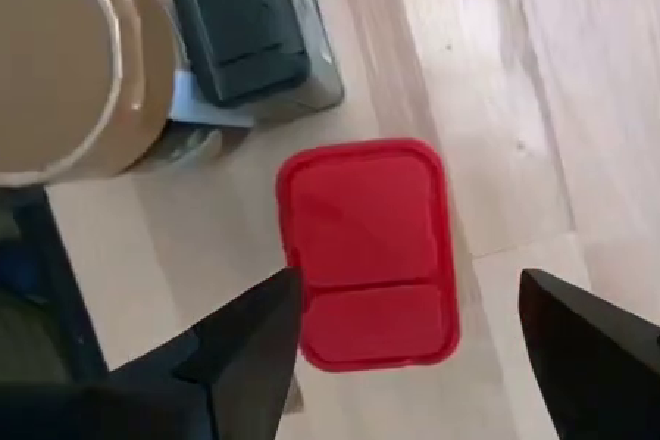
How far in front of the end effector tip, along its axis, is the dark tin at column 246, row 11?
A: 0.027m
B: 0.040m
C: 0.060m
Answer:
B
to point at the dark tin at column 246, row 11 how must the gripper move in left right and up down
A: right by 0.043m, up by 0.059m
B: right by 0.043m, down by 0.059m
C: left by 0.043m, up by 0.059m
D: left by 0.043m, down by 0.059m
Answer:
C
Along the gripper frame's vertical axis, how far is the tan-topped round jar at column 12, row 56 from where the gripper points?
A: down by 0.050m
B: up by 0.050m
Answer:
B
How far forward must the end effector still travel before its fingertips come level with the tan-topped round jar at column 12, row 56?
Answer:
0.012m
